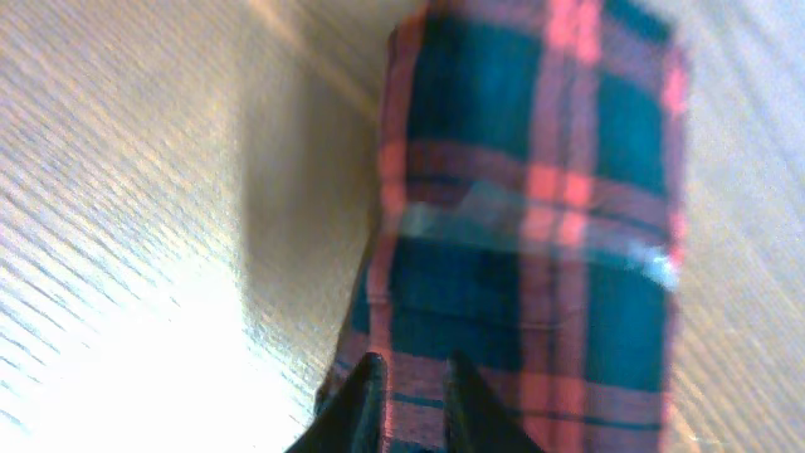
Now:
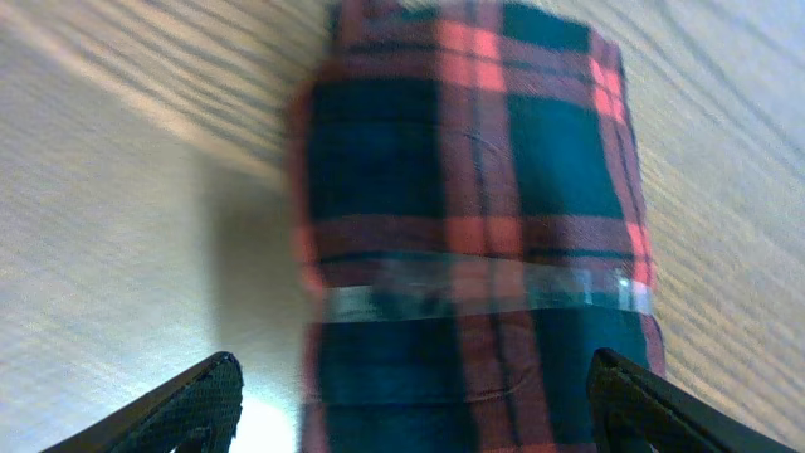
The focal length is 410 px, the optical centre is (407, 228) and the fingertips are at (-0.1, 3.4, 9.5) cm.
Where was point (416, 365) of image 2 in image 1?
[482, 287]
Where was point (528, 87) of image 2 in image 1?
[614, 67]
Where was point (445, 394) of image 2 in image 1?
[502, 317]
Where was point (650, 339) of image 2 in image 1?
[667, 315]
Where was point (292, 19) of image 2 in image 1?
out of view
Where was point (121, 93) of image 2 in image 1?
out of view
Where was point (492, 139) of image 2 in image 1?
[580, 104]
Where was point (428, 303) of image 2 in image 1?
[499, 236]
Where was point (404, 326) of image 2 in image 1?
[475, 251]
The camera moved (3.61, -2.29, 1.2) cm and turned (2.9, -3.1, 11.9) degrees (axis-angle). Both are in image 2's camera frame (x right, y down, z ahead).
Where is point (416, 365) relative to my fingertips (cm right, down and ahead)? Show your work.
In image 1: (482, 287)
Lens distortion: small
Without the rotation = (482, 287) rotated by (-2.9, 3.1, -11.9) degrees = (519, 290)
Parallax in x = 519 - 416 = 103 px
Pixels from centre = 519 - 407 = 112 px
Depth = (focal length × move right - pixels from centre × move ahead) / parallax = (410 × 3.61 - 112 × 1.2) / 103 = (1480.1 - 134.4) / 103 = 1345.7 / 103 = 13.1 cm
Right of the camera = (x - centre x) × depth / focal length = (416 - 407) × 13.1 / 410 = 0.3 cm
Down from the camera = (y - centre y) × depth / focal length = (365 - 228) × 13.1 / 410 = 4.4 cm
Offset = (right, down, depth) - fingertips = (0.3, 4.4, 13.1) - (-0.1, 3.4, 9.5) = (0.4, 1.0, 3.6) cm
Would closing now pinch that exact spot? no
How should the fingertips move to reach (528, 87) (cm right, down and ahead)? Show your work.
In image 1: (614, 67)
Lens distortion: small
Without the rotation = (614, 67) rotated by (-2.9, 3.1, -11.9) degrees = (601, 45)
Parallax in x = 601 - 528 = 73 px
Pixels from centre = 601 - 407 = 194 px
Depth = (focal length × move right - pixels from centre × move ahead) / parallax = (410 × 3.61 - 194 × 1.2) / 73 = (1480.1 - 232.8) / 73 = 1247.3 / 73 = 17.1 cm
Right of the camera = (x - centre x) × depth / focal length = (528 - 407) × 17.1 / 410 = 5.0 cm
Down from the camera = (y - centre y) × depth / focal length = (87 - 228) × 17.1 / 410 = -5.9 cm
Offset = (right, down, depth) - fingertips = (5.0, -5.9, 17.1) - (-0.1, 3.4, 9.5) = (5.1, -9.3, 7.6) cm
Would closing now pinch that exact spot? no
